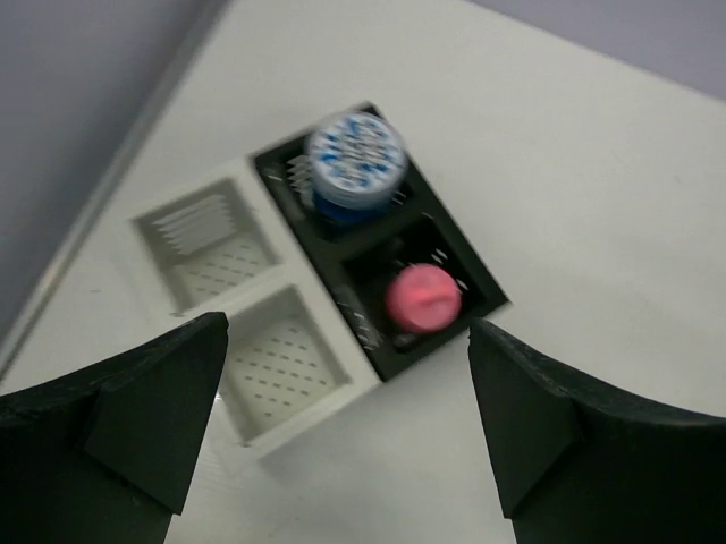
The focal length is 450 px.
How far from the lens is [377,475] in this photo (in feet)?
1.276

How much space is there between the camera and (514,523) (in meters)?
0.103

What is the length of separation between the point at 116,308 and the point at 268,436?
0.734 feet

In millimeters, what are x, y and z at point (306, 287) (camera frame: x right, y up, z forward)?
(-37, -7, 297)

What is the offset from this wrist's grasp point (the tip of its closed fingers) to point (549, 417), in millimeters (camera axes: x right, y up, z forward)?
(41, -10, -66)

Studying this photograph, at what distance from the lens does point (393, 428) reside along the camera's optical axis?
0.402 meters

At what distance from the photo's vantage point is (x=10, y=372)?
0.377 m

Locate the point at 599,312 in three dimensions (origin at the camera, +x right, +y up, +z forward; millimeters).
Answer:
(247, -38, 462)

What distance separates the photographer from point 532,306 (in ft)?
1.490

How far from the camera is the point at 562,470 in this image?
0.079 meters

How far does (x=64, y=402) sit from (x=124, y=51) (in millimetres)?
489

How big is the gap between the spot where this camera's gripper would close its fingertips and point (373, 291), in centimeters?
16.3

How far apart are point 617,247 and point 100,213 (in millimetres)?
540

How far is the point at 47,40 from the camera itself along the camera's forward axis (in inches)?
14.06

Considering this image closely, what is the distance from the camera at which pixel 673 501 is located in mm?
55

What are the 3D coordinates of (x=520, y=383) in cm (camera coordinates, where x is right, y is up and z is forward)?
(3.5, -2.4, 9.9)

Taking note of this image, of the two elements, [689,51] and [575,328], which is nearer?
[575,328]

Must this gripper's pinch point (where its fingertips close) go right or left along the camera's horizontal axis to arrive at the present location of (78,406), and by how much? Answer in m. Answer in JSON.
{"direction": "left", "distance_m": 0.041}

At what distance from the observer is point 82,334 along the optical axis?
1.283 feet

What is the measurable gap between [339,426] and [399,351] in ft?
0.452

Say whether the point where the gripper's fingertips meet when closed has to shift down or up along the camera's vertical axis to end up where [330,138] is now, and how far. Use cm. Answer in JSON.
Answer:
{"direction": "up", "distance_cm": 10.7}

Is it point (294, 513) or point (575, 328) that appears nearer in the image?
point (294, 513)

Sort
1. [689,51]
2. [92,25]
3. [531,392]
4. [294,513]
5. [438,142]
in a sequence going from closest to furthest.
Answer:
[531,392] < [294,513] < [92,25] < [438,142] < [689,51]

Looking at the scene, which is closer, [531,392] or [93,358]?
[531,392]

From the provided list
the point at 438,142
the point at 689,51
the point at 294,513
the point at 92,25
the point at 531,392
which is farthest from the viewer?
the point at 689,51

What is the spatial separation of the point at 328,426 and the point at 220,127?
0.322 m

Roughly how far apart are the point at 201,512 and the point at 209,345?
30.2 centimetres
